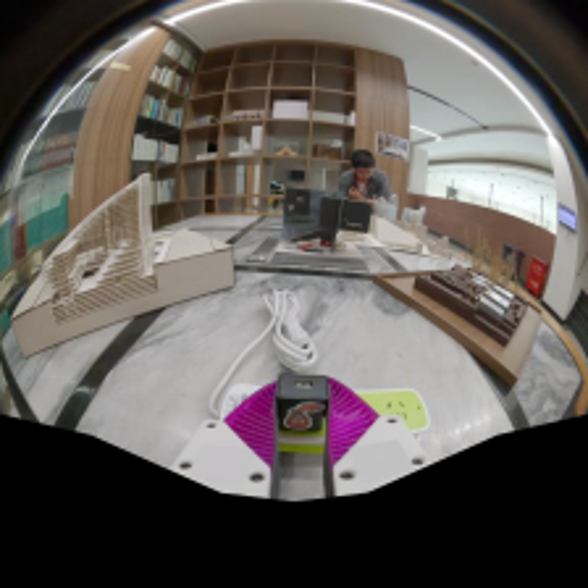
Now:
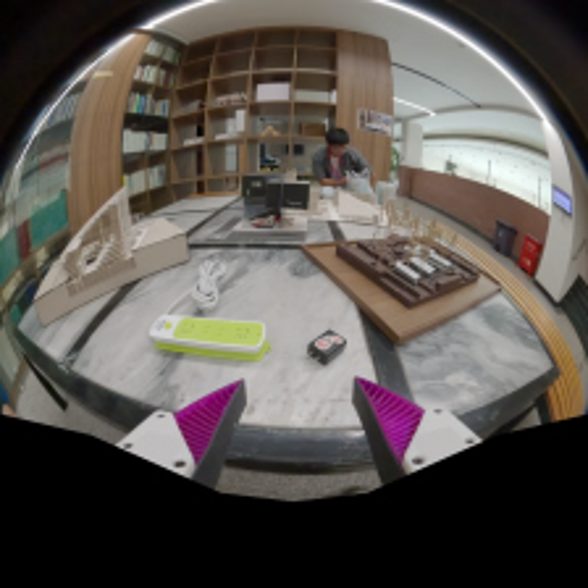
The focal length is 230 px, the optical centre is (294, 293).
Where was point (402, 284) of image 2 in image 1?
[495, 321]
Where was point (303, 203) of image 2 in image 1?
[363, 225]
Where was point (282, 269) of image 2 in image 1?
[366, 304]
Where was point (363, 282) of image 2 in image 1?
[457, 320]
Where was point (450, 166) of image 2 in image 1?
[452, 192]
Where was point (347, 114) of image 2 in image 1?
[366, 137]
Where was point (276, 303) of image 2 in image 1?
[390, 353]
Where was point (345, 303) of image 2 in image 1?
[455, 347]
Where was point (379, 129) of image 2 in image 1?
[397, 154]
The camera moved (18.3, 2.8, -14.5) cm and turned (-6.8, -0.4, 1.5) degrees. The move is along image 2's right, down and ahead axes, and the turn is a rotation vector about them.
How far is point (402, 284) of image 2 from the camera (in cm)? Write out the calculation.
Match in image 1: (495, 321)
Lens distortion: too large to triangulate
Depth ≈ 48.4 cm
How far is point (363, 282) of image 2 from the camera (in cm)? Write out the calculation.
Match in image 1: (457, 320)
Lens distortion: too large to triangulate
Depth ≈ 54.1 cm
